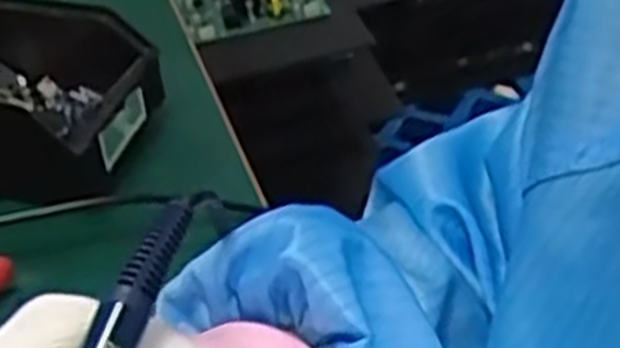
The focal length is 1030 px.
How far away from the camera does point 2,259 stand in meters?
0.478

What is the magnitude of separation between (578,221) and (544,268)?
0.77 inches

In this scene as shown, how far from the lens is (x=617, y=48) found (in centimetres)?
30.5

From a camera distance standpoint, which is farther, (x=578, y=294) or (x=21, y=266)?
(x=21, y=266)

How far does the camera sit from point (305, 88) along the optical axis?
1102mm

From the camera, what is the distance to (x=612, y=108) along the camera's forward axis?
305mm

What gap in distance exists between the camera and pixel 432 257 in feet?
1.250

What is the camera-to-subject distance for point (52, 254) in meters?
0.509

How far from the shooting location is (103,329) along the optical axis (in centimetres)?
24.4

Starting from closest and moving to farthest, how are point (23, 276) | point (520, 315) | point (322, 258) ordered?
point (322, 258), point (520, 315), point (23, 276)

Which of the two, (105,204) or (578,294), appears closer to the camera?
(578,294)

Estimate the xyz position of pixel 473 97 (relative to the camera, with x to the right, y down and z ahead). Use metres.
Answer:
(0.283, -0.133, 1.801)

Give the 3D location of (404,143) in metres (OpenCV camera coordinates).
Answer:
(0.157, -0.050, 1.719)

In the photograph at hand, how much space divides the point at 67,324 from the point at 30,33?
390 millimetres

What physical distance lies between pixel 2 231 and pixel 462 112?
135.9cm

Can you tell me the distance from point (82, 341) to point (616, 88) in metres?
0.168

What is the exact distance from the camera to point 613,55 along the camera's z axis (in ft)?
1.005

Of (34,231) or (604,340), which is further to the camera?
(34,231)

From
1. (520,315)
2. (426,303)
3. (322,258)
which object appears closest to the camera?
(322,258)

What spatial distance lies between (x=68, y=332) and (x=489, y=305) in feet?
0.609

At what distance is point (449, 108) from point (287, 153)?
0.708m

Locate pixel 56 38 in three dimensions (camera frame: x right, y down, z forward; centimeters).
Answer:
(-15.4, -8.2, 61.7)

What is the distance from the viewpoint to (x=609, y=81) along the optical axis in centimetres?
30.7
